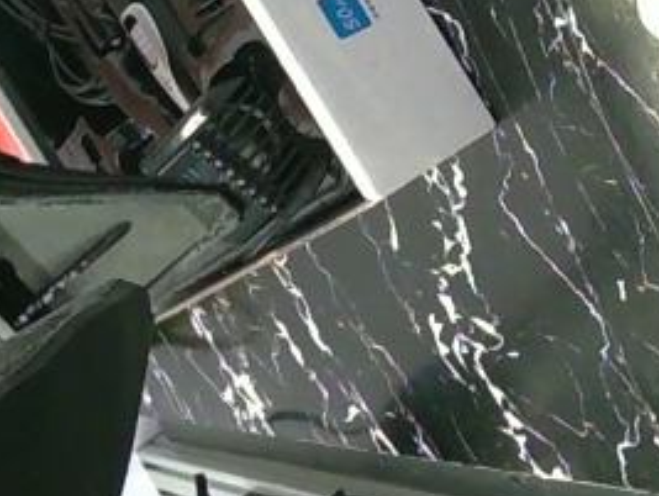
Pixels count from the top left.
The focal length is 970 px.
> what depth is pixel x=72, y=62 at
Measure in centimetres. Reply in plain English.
Its depth is about 46 centimeters.
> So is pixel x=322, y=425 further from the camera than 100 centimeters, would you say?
No.
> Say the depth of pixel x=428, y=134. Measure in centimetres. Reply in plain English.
Estimated at 32 centimeters.
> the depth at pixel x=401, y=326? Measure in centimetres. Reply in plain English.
45 centimeters.
